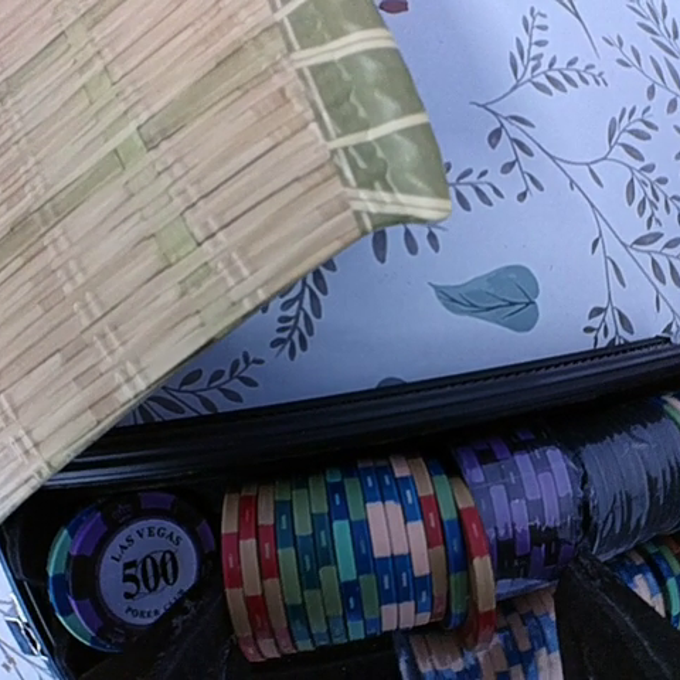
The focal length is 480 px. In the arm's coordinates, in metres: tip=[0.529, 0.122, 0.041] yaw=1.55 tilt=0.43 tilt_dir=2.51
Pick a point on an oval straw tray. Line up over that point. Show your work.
Oval straw tray: at (126, 213)
Where the gripper would land: (404, 584)
Error right in the picture: about -0.049 m
Error up in the picture: about 0.077 m
Picture right, in the arm's axes = (cos(yaw), sin(yaw)) = (cos(1.55), sin(1.55)) = (0.021, 1.000)
Picture up, in the arm's axes = (-sin(yaw), cos(yaw)) = (-1.000, 0.021)
Move = error right * picture right + error up * picture up = -0.049 * (0.021, 1.000) + 0.077 * (-1.000, 0.021) = (-0.078, -0.047) m
Goal = tip + move = (0.529, 0.122) + (-0.078, -0.047) = (0.451, 0.075) m
Length of the move = sqrt((-0.078)^2 + (-0.047)^2) = 0.091 m
Lined up already (within 0.02 m)? 0.091 >= 0.02, so no
